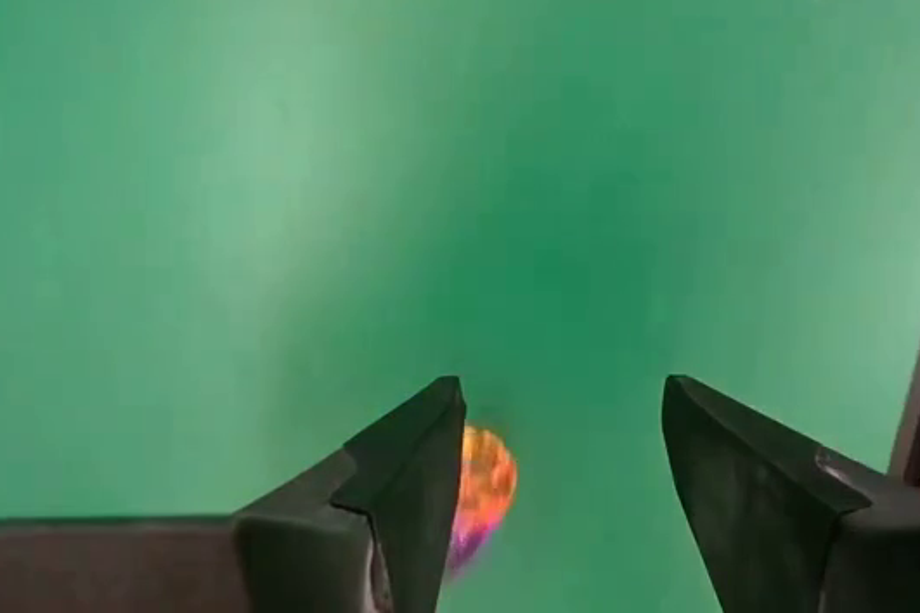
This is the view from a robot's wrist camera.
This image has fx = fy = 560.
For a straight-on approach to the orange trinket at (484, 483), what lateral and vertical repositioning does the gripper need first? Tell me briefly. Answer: 1.7 cm to the left and 3.8 cm down, roughly.
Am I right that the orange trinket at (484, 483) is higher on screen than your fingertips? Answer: No.
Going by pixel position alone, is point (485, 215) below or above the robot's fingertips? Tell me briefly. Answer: Point (485, 215) appears above the robot's fingertips in the picture.
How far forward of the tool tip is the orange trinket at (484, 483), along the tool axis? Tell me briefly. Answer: Something like 2.5 cm.
